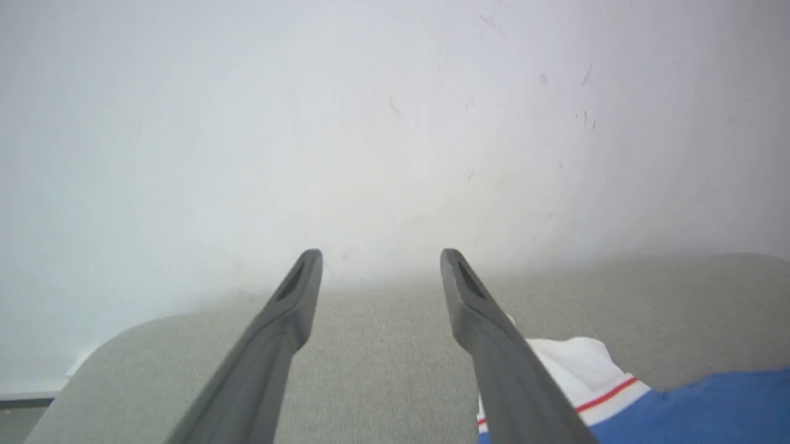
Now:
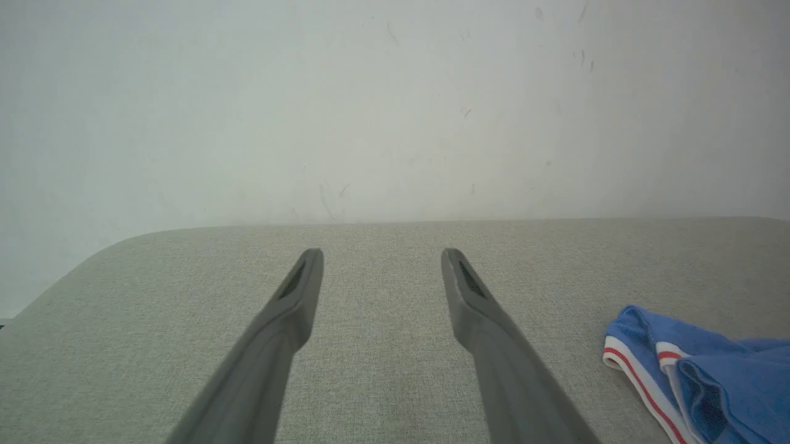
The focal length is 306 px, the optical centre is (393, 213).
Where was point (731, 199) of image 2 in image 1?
[716, 236]
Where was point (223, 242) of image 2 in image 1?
[226, 348]
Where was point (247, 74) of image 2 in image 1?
[237, 154]
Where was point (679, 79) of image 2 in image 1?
[673, 137]
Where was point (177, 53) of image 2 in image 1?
[157, 136]
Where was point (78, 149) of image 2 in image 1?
[50, 234]
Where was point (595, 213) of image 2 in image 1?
[592, 259]
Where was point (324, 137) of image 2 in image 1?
[322, 209]
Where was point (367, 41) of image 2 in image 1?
[366, 118]
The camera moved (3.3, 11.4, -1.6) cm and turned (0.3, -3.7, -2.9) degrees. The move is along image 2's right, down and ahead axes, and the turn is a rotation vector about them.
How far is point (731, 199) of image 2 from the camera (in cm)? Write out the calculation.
In image 1: (716, 236)
Lens distortion: too large to triangulate
Estimated depth ≈ 57.0 cm
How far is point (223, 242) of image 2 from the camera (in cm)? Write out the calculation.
In image 1: (226, 348)
Lens distortion: small
Corrected for the turn = (226, 348) rotated by (-0.3, 3.7, 2.9) degrees = (244, 338)
Shift in y = 338 - 242 = 96 px
Pixels from centre = 338 - 213 = 125 px
Depth = (focal length × move down - pixels from centre × move ahead) / shift = (306 × 11.4 - 125 × (-1.6)) / 96 = (3488.4 - (-200)) / 96 = 3688.4 / 96 = 38.4 cm
